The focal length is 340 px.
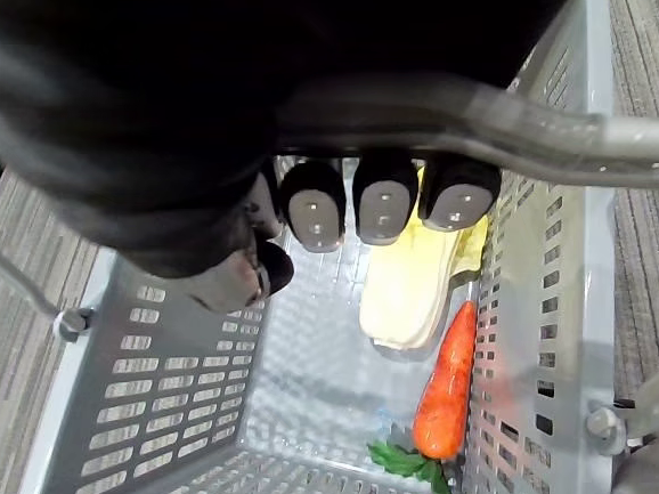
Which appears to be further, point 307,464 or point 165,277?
point 307,464

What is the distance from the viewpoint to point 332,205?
0.09 metres

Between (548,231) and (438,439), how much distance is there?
0.621 ft

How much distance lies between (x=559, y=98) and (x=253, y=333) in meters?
0.31

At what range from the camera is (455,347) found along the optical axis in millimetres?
318

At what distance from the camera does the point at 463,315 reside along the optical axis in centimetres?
34.5

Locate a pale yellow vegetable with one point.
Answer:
(411, 293)

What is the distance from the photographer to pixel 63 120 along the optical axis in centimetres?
4.1

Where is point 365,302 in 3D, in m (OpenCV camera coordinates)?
(0.040, 0.062, 0.378)

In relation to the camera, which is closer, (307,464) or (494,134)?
(494,134)

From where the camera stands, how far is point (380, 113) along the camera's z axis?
0.06m

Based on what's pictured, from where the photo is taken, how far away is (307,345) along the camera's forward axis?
0.36m

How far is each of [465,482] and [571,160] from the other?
29.3 centimetres

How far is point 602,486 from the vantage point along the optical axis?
0.347 feet

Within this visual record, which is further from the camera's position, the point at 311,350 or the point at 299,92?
the point at 311,350

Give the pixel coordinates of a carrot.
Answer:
[448, 374]

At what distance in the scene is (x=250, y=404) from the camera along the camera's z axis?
34.3 cm

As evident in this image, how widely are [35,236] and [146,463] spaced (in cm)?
77.8

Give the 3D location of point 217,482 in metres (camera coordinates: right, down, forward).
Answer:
(-0.087, 0.182, 0.260)
